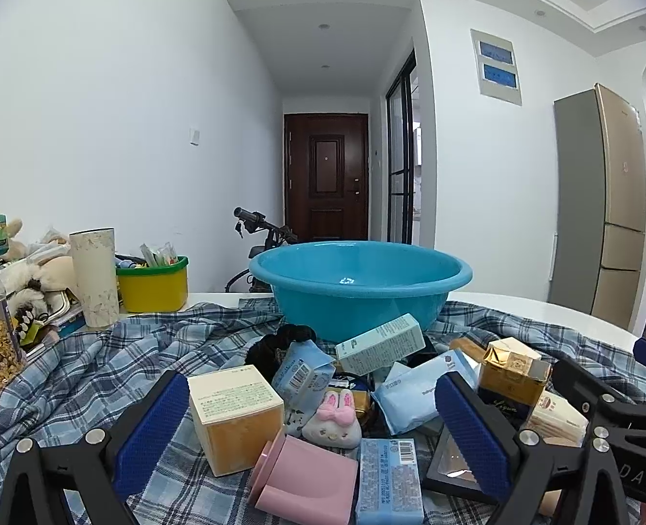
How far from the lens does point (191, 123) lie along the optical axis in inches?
48.06

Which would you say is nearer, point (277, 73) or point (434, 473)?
point (434, 473)

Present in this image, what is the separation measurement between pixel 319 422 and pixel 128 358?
0.23 m

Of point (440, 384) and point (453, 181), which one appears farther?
point (453, 181)

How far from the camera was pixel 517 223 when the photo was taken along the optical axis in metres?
1.56

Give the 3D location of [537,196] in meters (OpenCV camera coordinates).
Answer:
(1.369, -0.448, 1.508)

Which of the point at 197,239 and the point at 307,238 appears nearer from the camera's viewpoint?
the point at 197,239

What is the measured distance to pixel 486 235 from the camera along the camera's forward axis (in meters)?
1.59

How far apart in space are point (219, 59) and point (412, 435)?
1985 millimetres

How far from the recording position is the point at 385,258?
1.942 ft

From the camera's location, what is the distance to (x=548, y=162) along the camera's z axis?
1.45 m

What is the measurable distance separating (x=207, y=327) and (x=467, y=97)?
1805 mm

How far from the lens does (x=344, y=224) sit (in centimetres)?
427.8

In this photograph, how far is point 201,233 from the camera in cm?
143.1

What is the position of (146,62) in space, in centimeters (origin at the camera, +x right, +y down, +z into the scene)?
(-62.3, -74.9, 75.6)

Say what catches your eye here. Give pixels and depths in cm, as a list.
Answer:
- pink plastic cup (306, 485): 13.8 cm
- round blue plastic basin (361, 293): 30.5 cm

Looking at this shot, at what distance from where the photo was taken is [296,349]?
8.98 inches

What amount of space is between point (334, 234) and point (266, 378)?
162.27 inches
